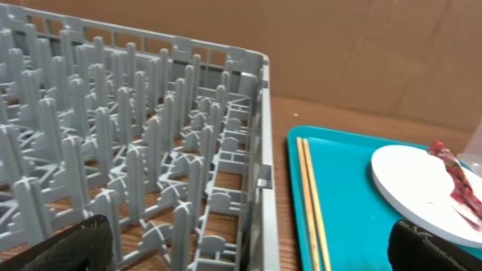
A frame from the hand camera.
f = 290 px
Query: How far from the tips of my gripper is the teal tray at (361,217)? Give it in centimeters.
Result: ~29.2cm
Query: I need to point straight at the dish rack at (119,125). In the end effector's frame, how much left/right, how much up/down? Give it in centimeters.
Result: 16.0cm left, then 7.8cm down
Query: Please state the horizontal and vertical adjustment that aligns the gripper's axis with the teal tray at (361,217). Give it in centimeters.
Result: 13.1cm right, then 17.5cm down
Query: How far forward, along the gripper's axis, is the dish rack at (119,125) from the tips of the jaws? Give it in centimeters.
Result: ~24.5cm
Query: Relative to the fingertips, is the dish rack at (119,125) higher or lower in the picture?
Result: higher
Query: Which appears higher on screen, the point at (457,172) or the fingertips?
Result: the point at (457,172)
